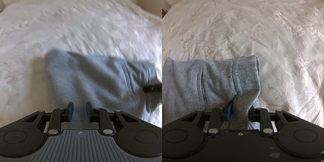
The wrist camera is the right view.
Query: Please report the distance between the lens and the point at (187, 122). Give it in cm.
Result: In this image, the depth of the point at (187, 122) is roughly 5.9 cm.
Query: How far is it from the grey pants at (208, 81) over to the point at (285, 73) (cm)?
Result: Between the grey pants at (208, 81) and the point at (285, 73), the distance is 13.4 cm.
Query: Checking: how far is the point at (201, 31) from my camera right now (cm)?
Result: The distance between the lens and the point at (201, 31) is 24.0 cm.
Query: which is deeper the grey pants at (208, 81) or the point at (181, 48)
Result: Measured from the camera, the farther of the grey pants at (208, 81) and the point at (181, 48) is the point at (181, 48).
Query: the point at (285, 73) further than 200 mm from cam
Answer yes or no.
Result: No.
